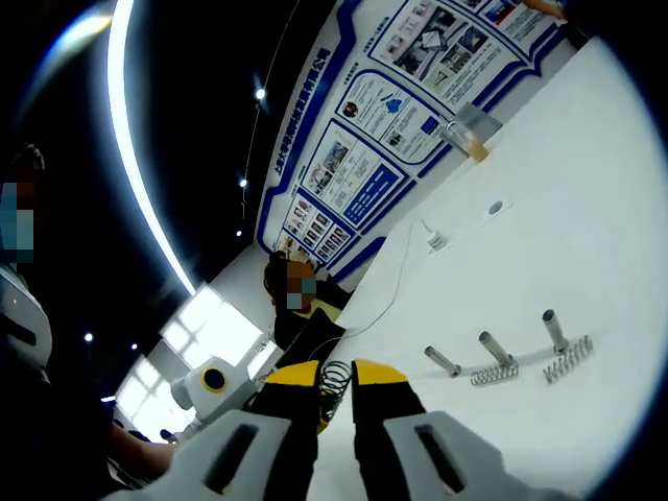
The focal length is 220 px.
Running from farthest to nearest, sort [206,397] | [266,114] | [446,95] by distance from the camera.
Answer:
[266,114]
[446,95]
[206,397]

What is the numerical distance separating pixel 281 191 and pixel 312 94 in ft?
5.628

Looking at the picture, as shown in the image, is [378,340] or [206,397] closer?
[206,397]

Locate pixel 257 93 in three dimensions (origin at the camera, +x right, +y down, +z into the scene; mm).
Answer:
(-795, -1629, 1610)

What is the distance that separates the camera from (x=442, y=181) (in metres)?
2.005

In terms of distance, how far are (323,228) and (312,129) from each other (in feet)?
5.155

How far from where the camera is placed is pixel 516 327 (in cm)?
17.4

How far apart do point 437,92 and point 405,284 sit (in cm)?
188.3

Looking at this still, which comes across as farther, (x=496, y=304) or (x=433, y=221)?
(x=433, y=221)

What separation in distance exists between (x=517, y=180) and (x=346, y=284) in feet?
13.300

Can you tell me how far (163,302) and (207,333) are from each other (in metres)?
1.176

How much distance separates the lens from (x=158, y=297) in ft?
10.257

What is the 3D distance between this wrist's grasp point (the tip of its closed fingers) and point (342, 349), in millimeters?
501

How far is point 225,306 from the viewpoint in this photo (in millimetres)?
4333

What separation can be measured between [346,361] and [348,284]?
148.98 inches

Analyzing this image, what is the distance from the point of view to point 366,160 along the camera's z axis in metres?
2.276

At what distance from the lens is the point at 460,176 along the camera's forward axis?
2.370ft

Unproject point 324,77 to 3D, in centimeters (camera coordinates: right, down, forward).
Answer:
(-14.4, -191.0, 174.0)

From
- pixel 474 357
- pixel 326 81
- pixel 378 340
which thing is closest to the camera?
pixel 474 357

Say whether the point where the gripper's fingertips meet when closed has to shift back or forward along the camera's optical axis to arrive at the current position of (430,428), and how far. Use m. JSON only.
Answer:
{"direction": "back", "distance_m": 0.076}

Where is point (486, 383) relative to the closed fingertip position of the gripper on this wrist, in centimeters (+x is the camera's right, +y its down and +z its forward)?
(15.0, 6.8, 3.4)

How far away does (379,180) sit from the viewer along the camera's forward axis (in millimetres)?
2384

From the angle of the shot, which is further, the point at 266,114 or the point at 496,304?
the point at 266,114

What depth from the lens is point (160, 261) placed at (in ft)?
9.011

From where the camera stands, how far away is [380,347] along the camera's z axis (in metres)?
0.421

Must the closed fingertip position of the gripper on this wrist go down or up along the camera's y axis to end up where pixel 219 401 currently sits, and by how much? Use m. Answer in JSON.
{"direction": "down", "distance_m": 0.078}

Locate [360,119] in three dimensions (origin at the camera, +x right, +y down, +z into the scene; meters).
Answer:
(0.239, -1.444, 1.951)
